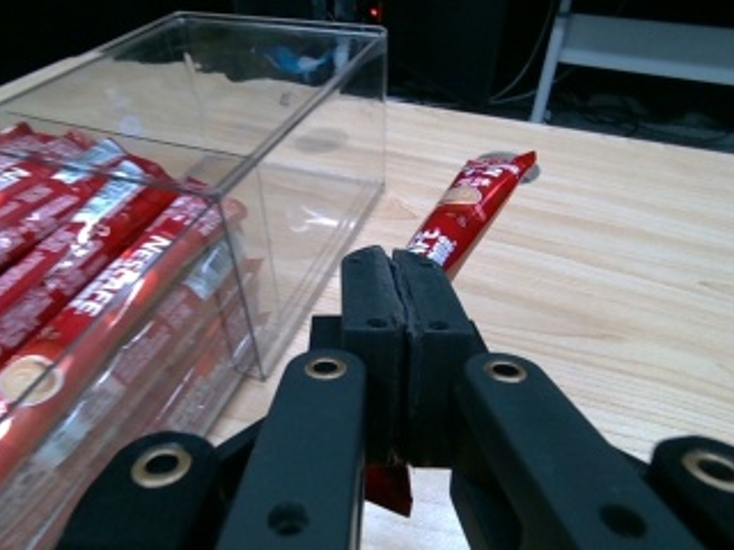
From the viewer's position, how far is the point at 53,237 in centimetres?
16.9

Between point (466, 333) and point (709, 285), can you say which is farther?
point (709, 285)

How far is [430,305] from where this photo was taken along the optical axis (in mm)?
86

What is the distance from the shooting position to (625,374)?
9.81 inches

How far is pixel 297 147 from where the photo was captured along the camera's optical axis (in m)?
0.221

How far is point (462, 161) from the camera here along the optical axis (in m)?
0.400

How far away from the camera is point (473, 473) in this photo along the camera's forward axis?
0.074m

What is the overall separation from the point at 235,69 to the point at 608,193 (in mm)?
281

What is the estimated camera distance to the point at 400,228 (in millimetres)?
337

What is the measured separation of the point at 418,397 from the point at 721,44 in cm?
193.4

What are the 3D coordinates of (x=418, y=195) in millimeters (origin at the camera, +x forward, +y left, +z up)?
(366, -37, 58)

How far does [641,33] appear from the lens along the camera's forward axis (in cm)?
159.8

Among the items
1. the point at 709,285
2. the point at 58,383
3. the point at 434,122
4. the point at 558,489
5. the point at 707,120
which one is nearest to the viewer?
the point at 558,489

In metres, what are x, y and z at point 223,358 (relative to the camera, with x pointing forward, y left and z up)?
(0.216, 0.063, -0.037)

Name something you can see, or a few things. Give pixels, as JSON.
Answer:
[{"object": "red sachet", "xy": [469, 207]}]

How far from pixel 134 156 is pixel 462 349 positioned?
0.174m

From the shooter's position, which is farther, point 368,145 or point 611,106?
point 611,106

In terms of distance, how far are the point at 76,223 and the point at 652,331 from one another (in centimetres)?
27.7
